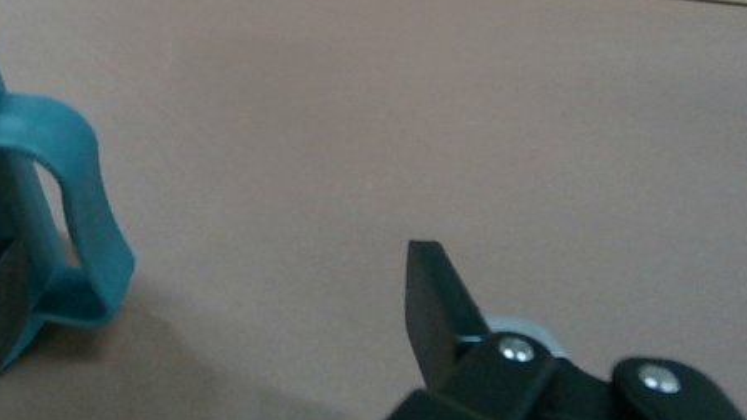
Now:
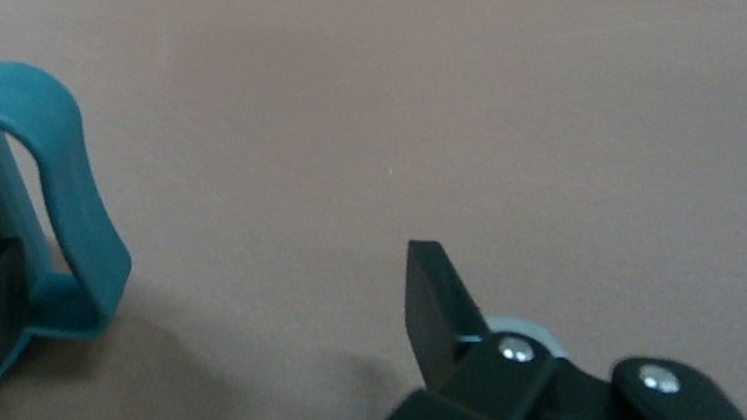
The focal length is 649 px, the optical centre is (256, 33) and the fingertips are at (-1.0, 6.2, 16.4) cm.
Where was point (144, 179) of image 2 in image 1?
[147, 179]
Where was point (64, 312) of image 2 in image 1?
[74, 302]
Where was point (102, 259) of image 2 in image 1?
[109, 258]
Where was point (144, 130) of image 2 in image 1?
[148, 132]
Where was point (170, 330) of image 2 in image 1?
[168, 321]
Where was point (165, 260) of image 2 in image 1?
[165, 257]
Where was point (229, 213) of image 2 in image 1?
[224, 216]
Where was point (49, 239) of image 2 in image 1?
[63, 237]
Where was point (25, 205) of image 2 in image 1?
[44, 209]
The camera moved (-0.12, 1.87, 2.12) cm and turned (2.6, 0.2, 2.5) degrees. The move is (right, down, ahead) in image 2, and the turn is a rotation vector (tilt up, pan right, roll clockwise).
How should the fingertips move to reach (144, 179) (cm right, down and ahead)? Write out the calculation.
In image 1: (147, 179)
Lens distortion: small
With the camera's turn undone = (147, 179) rotated by (-2.6, -0.2, -2.5) degrees = (151, 215)
Shift in y = 215 - 179 = 36 px
Pixels from centre = 215 - 33 = 182 px
Depth = (focal length · move down - pixels from centre · move ahead) / shift = (649 · 1.87 - 182 · 2.12) / 36 = (1213.63 - 385.84) / 36 = 827.79 / 36 = 23.0 cm
Right of the camera = (x - centre x) · depth / focal length = (144 - 256) · 23.0 / 649 = -4.0 cm
Down from the camera = (y - centre y) · depth / focal length = (179 - 33) · 23.0 / 649 = 5.2 cm
From the fingertips = (right, down, depth) - fingertips = (-4.0, 5.2, 23.0) - (-1.0, 6.2, 16.4) = (-3.0, -1.0, 6.6) cm
Between the fingers? no
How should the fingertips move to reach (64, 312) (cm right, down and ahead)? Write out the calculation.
In image 1: (74, 302)
Lens distortion: small
With the camera's turn undone = (74, 302) rotated by (-2.6, -0.2, -2.5) degrees = (81, 345)
Shift in y = 345 - 312 = 33 px
Pixels from centre = 345 - 33 = 312 px
Depth = (focal length · move down - pixels from centre · move ahead) / shift = (649 · 1.87 - 312 · 2.12) / 33 = (1213.63 - 661.44) / 33 = 552.19 / 33 = 16.7 cm
Right of the camera = (x - centre x) · depth / focal length = (64 - 256) · 16.7 / 649 = -4.9 cm
Down from the camera = (y - centre y) · depth / focal length = (312 - 33) · 16.7 / 649 = 7.2 cm
From the fingertips = (right, down, depth) - fingertips = (-4.9, 7.2, 16.7) - (-1.0, 6.2, 16.4) = (-3.9, 1.0, 0.3) cm
Between the fingers? maybe
